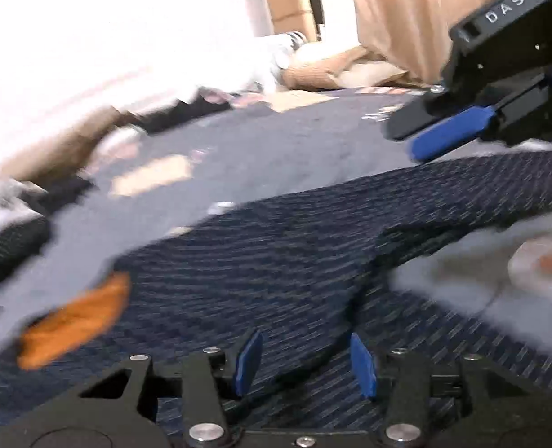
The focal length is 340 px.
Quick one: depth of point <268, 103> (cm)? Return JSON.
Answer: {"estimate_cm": 105.8}
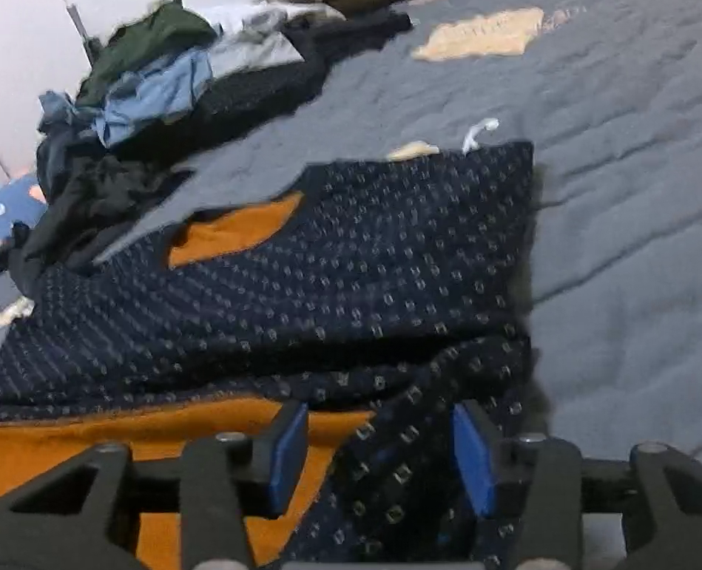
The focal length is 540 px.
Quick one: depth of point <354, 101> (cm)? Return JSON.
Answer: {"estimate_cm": 69.1}
